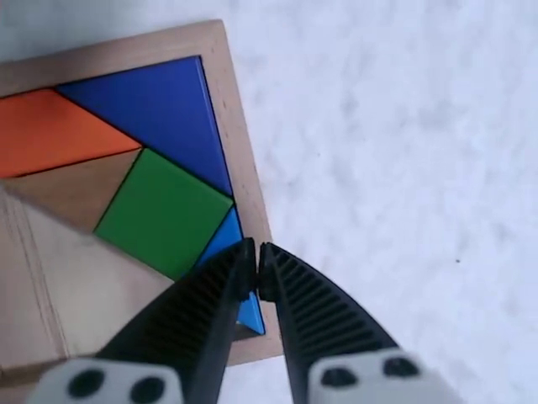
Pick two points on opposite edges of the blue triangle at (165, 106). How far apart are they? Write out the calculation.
True size ≈ 3.5 cm
Edges: (143, 144), (196, 56)
Size in the image = √((196 - 143)² + (144 - 56)²) = 103 px
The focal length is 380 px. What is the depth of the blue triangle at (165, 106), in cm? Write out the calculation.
Depth = focal length × true size / size in the image = 380 × 3.5 / 103 = 12.9 cm
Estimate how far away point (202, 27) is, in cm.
13.3
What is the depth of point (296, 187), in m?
0.146
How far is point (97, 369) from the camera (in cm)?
7.5
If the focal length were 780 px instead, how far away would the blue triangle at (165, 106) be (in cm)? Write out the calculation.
Depth = focal length × true size / size in the image = 780 × 3.5 / 103 = 26.5 cm
